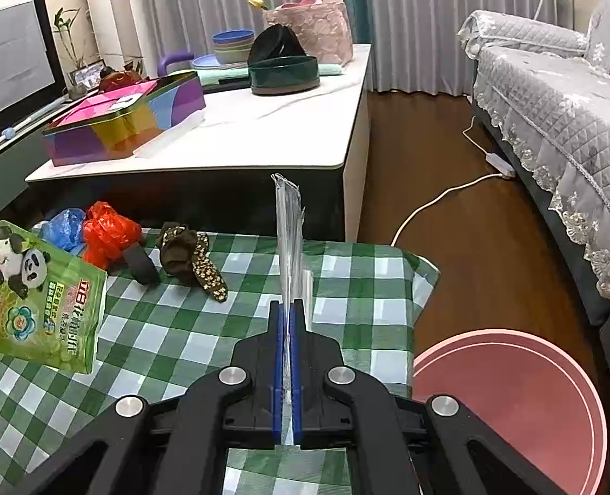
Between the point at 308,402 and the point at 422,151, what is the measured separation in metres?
1.350

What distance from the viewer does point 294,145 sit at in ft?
1.254

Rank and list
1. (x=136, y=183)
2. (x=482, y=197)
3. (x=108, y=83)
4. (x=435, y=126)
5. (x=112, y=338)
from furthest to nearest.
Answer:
(x=435, y=126)
(x=482, y=197)
(x=108, y=83)
(x=136, y=183)
(x=112, y=338)

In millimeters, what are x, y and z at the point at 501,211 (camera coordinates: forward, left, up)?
(907, -617, 105)

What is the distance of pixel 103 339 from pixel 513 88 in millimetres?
1276

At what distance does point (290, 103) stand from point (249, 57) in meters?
0.303

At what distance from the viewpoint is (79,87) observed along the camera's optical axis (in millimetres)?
1319

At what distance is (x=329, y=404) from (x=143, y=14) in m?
2.415

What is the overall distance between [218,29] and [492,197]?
1978 millimetres

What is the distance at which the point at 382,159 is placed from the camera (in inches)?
48.44

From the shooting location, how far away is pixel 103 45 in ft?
4.908

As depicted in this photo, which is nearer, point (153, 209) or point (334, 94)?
point (153, 209)

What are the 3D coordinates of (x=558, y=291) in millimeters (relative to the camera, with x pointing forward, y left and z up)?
(638, -629, -117)

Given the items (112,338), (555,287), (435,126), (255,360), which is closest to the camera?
(255,360)

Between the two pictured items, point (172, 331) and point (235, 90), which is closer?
point (172, 331)

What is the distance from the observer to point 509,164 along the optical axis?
1.045 m

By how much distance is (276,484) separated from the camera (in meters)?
0.195

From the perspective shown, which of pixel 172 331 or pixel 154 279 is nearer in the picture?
pixel 172 331

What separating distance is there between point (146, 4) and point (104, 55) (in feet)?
1.702

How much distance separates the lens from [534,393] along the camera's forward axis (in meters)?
0.293

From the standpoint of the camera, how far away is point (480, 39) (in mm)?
1157

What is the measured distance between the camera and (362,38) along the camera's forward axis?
1742 millimetres

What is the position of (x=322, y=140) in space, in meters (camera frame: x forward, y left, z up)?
(0.386, -0.022, 0.129)
